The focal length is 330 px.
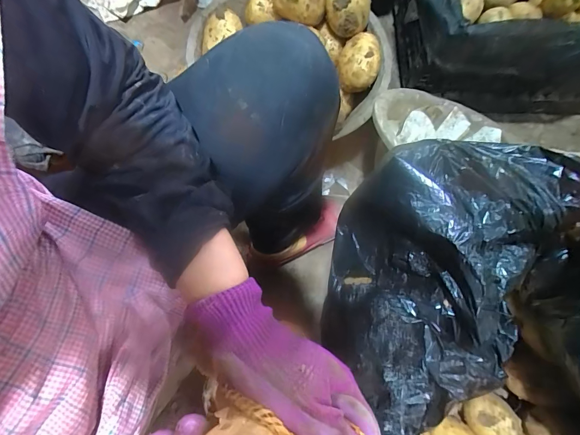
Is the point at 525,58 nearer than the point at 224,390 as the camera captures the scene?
No

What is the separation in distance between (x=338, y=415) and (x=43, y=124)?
0.264 metres

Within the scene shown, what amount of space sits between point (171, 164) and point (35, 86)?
8.7 cm

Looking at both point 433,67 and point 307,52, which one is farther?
point 433,67

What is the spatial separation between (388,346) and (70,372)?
26.4 centimetres

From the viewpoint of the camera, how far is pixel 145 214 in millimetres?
230

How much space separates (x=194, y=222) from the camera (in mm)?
235

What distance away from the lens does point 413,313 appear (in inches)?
10.39

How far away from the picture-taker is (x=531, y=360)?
0.485m

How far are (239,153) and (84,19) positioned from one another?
13.4cm

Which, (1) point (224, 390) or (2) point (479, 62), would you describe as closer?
(1) point (224, 390)

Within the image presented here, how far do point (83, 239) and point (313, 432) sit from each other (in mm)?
255

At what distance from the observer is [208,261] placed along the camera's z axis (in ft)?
0.728

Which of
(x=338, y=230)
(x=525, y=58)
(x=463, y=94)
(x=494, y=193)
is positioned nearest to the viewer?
(x=494, y=193)

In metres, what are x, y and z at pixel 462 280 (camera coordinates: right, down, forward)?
(0.118, 0.043, 0.228)

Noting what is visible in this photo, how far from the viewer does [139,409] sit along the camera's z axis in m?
0.325

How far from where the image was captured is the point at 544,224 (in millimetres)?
296

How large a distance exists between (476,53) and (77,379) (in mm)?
680

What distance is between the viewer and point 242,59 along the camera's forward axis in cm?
26.2

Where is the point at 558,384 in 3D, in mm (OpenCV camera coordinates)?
(366, 228, 457)

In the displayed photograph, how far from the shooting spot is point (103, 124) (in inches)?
9.07

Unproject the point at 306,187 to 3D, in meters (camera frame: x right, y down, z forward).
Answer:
(0.018, -0.034, 0.372)

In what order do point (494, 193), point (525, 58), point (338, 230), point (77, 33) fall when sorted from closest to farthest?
point (77, 33)
point (494, 193)
point (338, 230)
point (525, 58)
